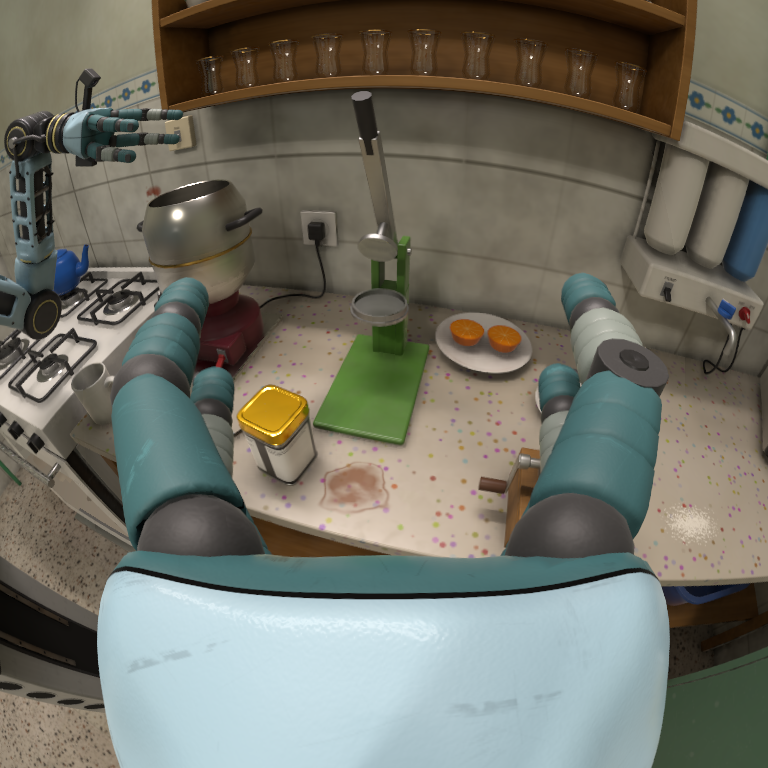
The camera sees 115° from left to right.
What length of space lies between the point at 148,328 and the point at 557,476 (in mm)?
95

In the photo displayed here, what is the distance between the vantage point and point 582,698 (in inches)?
0.91

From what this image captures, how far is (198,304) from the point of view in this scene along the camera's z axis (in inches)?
4.10

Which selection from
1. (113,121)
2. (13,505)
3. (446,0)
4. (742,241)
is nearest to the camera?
(113,121)

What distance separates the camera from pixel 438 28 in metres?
0.46

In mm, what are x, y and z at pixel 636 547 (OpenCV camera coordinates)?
(364, 236, 435)

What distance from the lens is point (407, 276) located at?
627mm

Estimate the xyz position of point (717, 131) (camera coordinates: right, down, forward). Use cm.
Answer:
(63.9, -48.4, 41.8)

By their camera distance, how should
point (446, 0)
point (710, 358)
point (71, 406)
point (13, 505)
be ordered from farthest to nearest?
1. point (13, 505)
2. point (710, 358)
3. point (71, 406)
4. point (446, 0)

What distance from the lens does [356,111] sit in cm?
33.8

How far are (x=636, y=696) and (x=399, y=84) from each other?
635 mm

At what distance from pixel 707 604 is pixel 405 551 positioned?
45.30 inches

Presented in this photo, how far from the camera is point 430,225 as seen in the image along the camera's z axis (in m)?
0.75

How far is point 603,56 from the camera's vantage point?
41.4 cm

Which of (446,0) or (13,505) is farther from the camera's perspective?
(13,505)

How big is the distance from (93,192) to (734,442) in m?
1.81

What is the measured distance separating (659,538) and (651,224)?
536 millimetres

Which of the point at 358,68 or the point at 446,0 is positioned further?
the point at 358,68

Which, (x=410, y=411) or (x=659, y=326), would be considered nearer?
(x=410, y=411)

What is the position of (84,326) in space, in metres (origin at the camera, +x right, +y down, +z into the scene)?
(-0.805, -0.155, 0.804)

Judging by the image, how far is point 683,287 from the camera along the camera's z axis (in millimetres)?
531

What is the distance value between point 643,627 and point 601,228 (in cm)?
81.8

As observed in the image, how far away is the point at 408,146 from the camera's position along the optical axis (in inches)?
25.39
